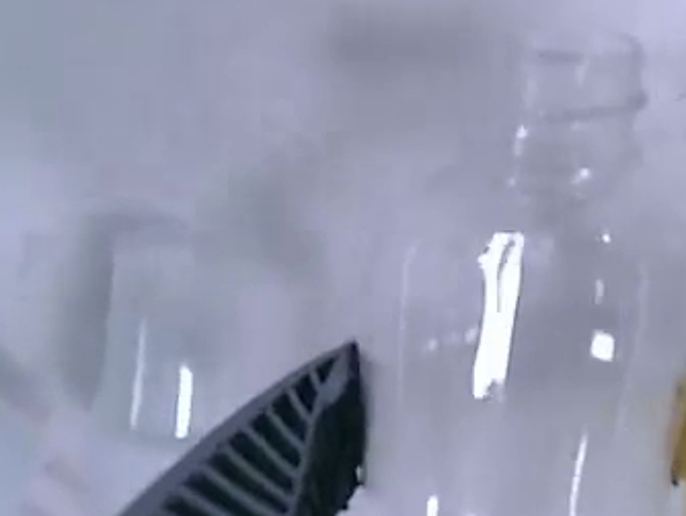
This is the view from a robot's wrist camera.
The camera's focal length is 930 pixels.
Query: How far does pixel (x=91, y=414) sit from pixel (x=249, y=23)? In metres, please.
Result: 0.067 m
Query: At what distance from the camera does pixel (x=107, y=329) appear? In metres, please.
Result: 0.142 m
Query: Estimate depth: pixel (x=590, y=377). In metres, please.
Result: 0.129 m
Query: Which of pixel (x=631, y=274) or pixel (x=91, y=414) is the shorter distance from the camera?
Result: pixel (x=631, y=274)
